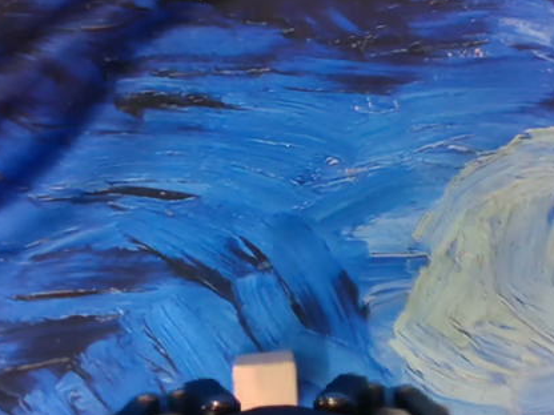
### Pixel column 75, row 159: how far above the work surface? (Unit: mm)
0 mm

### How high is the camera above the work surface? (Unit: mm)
319 mm

